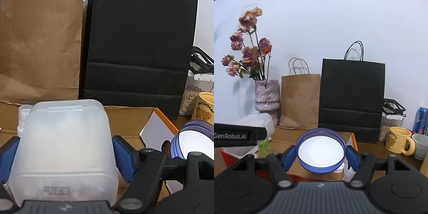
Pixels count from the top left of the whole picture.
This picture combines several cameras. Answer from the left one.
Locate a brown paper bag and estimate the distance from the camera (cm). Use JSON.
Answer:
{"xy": [40, 48], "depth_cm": 48.5}

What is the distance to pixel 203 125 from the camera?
21.3 cm

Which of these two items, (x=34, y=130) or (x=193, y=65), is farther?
(x=193, y=65)

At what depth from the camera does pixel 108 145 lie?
12.3 centimetres

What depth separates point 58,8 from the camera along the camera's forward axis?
0.463 m

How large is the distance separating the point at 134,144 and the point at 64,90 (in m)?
0.214

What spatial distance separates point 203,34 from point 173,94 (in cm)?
24.6

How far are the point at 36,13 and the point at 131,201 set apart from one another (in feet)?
1.620

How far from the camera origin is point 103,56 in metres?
0.477

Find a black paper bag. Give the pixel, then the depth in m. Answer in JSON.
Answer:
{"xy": [140, 39], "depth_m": 0.477}

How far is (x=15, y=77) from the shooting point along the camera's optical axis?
510 millimetres

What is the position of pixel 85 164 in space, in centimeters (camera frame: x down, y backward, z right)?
(2.9, -10.7, -1.0)

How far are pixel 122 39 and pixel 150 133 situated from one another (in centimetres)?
20.9

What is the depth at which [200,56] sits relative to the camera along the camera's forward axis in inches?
23.76

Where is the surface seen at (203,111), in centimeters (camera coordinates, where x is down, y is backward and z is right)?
(1.5, -51.6, 24.3)

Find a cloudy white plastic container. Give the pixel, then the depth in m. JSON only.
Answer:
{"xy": [65, 146], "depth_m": 0.117}

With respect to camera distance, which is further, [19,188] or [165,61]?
[165,61]

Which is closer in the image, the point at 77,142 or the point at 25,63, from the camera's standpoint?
the point at 77,142

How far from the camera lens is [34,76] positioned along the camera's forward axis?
0.506m

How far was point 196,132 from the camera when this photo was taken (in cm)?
21.1

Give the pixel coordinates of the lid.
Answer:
[200,149]
